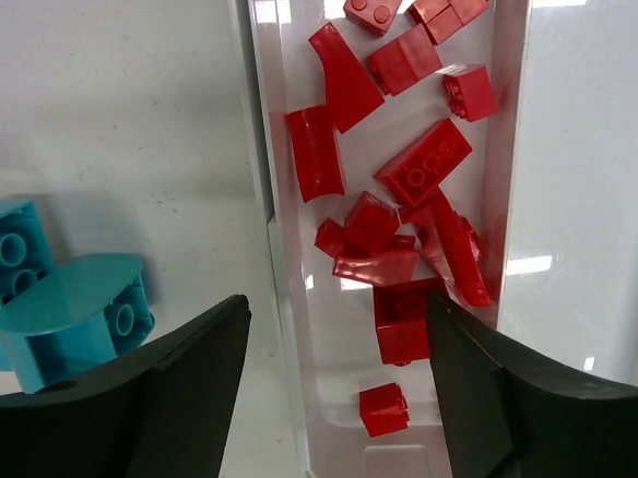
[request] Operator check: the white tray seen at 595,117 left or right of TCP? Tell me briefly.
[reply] From the hand's current position, the white tray seen at 595,117 is to the right.
